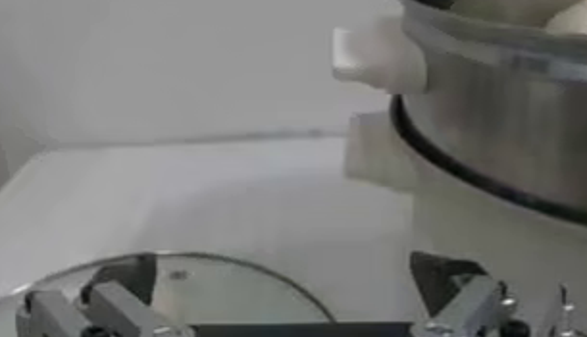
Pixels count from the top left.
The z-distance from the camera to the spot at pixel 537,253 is 28 centimeters.
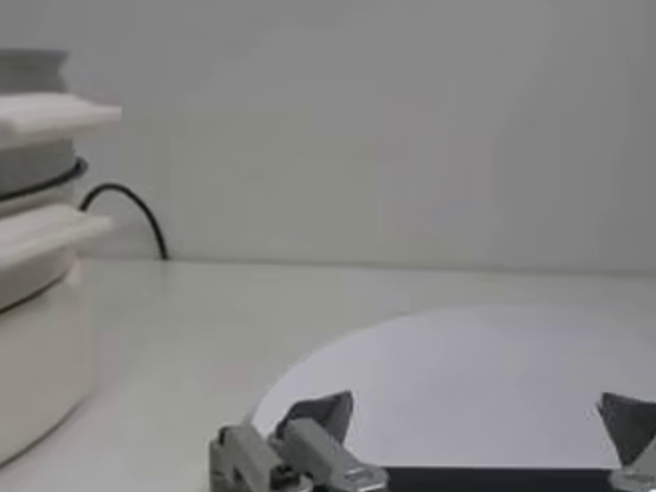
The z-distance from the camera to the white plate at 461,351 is 47 centimeters.
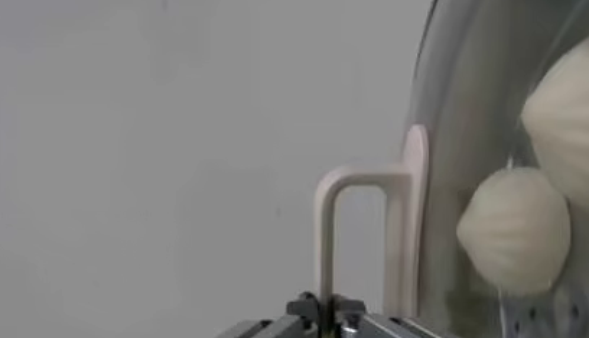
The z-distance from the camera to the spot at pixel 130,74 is 55 centimeters.
